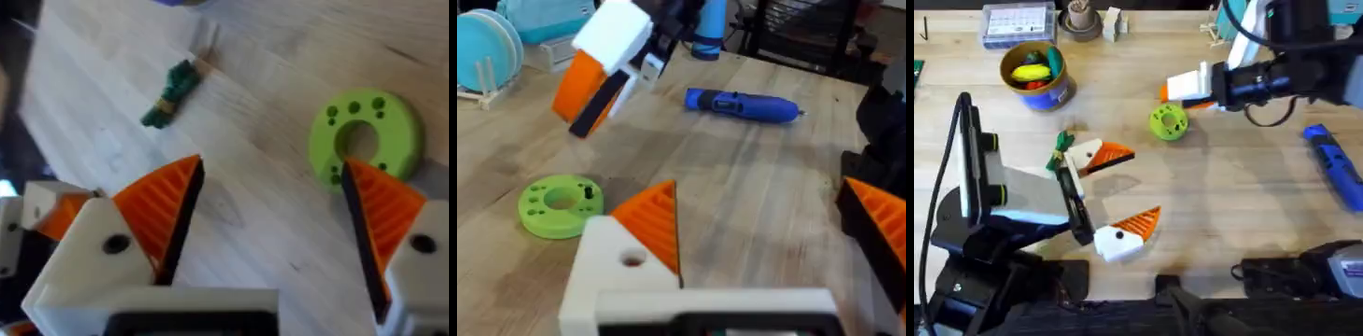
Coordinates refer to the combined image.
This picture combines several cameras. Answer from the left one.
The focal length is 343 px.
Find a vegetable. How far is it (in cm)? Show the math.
Location: (173, 93)
Edges: (147, 126), (193, 64)
Size in pixels = sqrt((193 - 147)^2 + (126 - 64)^2) = 77 px
Physical size ≈ 10.0 cm
Distance from the camera = focal length * physical size / size in pixels = 343 * 10.0 / 77 = 44.5 cm
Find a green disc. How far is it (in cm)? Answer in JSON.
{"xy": [365, 138], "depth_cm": 29.0}
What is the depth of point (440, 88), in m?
0.255
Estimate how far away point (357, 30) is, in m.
0.297
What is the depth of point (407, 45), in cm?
27.1
